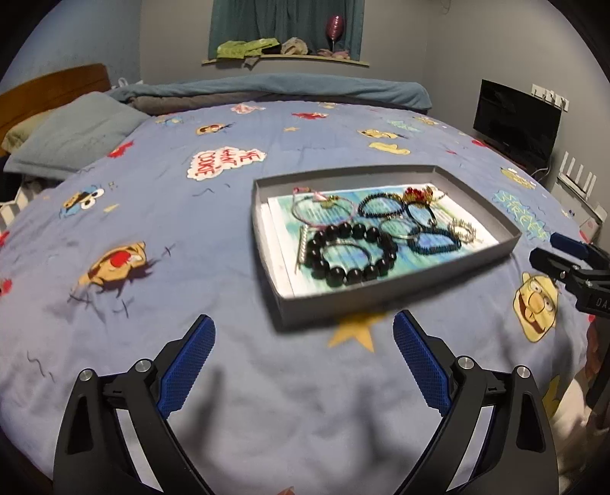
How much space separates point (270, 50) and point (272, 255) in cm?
237.8

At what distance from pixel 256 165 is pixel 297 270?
10.12 inches

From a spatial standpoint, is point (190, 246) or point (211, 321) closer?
point (211, 321)

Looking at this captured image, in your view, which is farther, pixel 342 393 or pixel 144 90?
pixel 144 90

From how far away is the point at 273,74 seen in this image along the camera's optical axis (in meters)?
0.955

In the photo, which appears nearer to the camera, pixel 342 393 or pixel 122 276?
pixel 342 393

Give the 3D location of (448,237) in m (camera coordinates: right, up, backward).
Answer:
(0.170, 0.017, -0.241)

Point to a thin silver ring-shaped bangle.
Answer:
[400,229]

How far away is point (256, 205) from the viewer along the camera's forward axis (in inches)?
10.00

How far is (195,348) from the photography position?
87mm

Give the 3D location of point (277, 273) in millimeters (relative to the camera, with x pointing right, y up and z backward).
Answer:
(-24, -19, -203)

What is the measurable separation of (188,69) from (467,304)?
8.333ft

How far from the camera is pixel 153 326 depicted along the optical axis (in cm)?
15.0

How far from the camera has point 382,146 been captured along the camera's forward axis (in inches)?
19.27

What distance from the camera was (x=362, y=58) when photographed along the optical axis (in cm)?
171.0

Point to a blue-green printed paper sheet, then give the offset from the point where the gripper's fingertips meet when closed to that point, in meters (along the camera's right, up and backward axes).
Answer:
(343, 259), offset (0.036, 0.028, -0.085)

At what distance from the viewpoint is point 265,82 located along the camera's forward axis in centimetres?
93.9

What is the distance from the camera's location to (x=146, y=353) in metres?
0.134

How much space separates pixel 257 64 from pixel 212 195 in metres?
2.172
